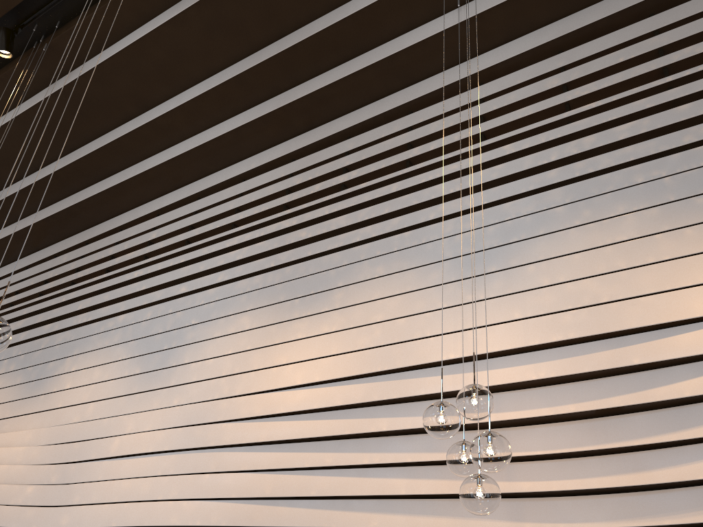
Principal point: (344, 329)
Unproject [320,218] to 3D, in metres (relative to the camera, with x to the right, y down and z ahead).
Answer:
(-0.19, -0.88, 4.81)

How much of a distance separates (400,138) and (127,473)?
3.36 metres

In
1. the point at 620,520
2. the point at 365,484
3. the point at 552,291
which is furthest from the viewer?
the point at 365,484

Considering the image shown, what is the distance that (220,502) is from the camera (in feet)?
13.4

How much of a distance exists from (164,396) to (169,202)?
238 centimetres

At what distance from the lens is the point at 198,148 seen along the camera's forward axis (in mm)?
5748

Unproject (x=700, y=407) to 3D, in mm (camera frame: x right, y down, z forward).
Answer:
(1708, 379, 2903)

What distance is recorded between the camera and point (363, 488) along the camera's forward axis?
370 centimetres

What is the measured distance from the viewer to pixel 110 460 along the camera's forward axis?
4.80 meters

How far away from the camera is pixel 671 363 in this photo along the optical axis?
9.84 ft

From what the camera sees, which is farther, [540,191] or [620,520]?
[540,191]

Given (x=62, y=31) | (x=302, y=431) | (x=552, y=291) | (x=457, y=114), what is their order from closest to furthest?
(x=552, y=291)
(x=302, y=431)
(x=457, y=114)
(x=62, y=31)

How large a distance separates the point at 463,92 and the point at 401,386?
97.9 inches

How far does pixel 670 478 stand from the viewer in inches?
115

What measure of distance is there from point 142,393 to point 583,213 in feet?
11.8

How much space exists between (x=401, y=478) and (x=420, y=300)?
1.12 metres

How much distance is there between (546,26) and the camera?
435 centimetres

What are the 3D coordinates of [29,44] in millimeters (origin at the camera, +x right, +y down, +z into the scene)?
(-2949, -2663, 5673)

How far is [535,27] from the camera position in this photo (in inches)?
173

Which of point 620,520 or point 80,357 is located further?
point 80,357

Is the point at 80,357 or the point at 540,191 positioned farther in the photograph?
the point at 80,357

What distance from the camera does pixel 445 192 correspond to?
13.7ft

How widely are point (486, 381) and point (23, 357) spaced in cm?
504
